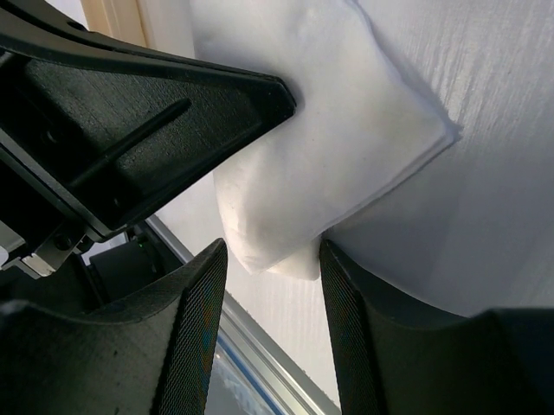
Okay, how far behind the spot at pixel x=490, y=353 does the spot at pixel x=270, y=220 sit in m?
0.117 m.

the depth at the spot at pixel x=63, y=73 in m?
0.107 m.

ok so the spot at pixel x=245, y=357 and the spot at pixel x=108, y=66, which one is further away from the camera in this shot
The spot at pixel x=245, y=357.

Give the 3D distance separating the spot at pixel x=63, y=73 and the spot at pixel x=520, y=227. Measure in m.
0.140 m.

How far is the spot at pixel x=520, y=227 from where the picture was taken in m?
0.086 m.

